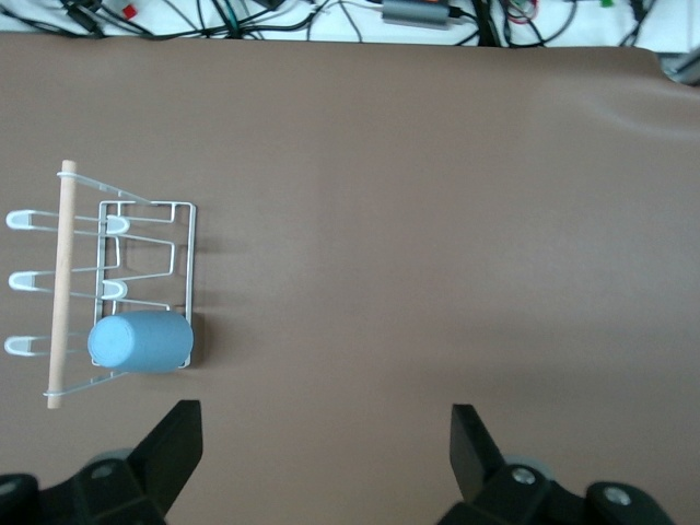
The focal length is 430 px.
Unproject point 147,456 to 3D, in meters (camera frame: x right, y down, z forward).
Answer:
(-0.056, 0.052, 0.115)

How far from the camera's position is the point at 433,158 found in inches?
23.29

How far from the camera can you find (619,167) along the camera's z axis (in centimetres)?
58.5

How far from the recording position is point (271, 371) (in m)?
0.583

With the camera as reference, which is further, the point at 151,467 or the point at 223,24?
the point at 223,24

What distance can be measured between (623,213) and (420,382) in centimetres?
36.5

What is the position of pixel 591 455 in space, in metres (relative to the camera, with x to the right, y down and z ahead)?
(0.322, 0.255, 0.568)

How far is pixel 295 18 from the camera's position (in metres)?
0.611

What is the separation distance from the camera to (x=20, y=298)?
0.594 m

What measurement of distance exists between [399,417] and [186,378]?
29.8 centimetres

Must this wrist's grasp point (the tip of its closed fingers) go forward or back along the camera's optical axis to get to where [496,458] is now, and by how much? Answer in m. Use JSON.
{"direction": "back", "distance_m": 0.048}

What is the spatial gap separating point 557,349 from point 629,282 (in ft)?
0.446

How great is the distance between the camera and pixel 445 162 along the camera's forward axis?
23.27 inches

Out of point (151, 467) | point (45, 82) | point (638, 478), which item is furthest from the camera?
point (45, 82)

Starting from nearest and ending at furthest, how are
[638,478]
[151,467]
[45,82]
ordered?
[151,467], [638,478], [45,82]

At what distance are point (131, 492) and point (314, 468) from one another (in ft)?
1.745

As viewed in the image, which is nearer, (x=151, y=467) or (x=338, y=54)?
(x=151, y=467)

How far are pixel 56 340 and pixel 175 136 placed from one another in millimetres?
322

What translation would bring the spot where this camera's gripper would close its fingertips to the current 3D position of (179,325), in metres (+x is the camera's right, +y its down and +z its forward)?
(-0.203, 0.009, 0.355)

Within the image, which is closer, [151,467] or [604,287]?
[151,467]

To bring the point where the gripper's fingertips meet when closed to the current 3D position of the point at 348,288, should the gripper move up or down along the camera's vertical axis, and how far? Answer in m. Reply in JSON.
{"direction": "up", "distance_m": 0.033}

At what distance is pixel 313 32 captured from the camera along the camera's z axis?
0.609 metres

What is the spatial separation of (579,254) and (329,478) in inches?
18.09

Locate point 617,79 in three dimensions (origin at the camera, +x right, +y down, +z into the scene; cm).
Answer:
(37.2, -26.5, 59.1)

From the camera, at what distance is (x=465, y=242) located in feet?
1.920

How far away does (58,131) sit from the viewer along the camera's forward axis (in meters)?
0.604

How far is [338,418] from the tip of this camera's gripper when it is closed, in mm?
438
